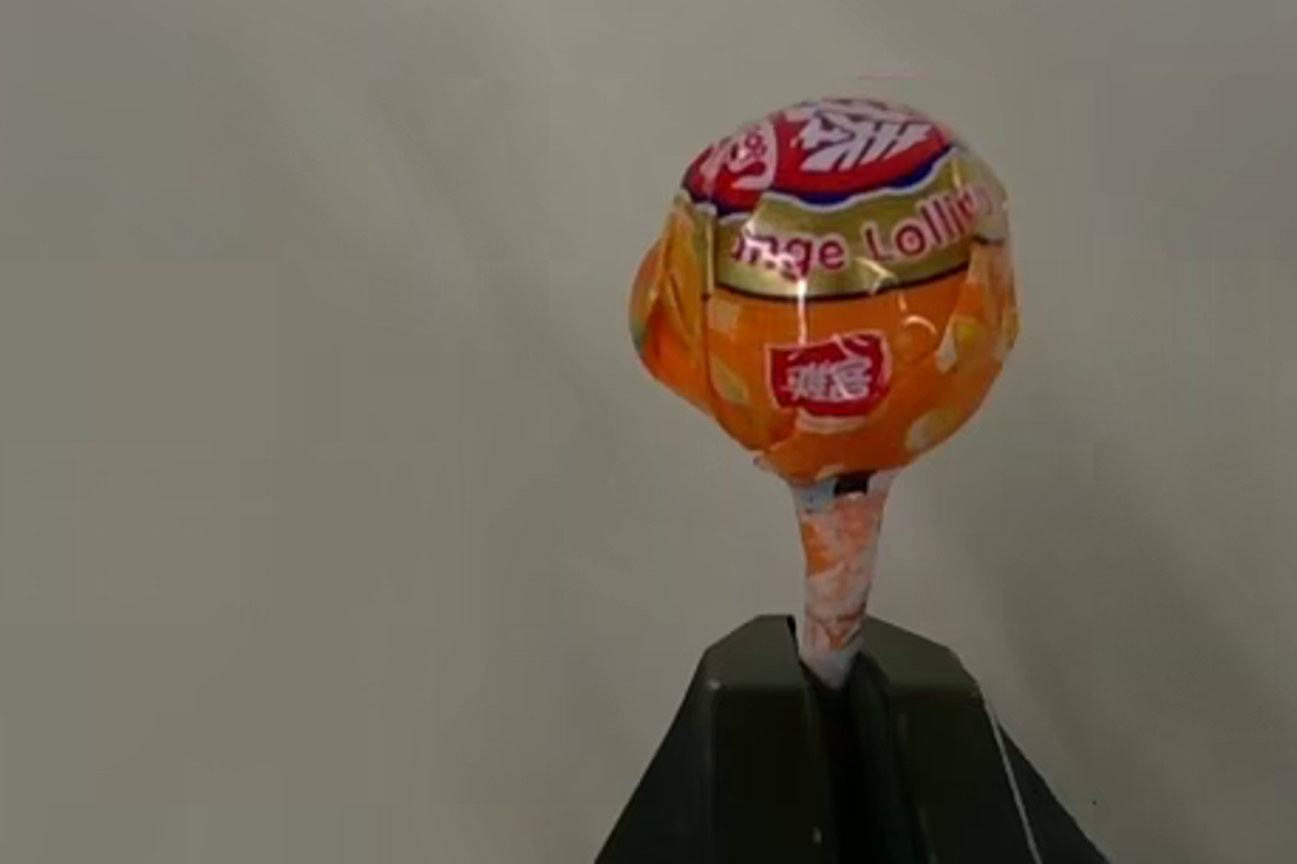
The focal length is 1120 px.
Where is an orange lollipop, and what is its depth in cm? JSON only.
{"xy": [822, 287], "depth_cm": 7.5}
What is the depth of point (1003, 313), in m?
0.08
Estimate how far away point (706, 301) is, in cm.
7.8
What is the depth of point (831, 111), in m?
0.08
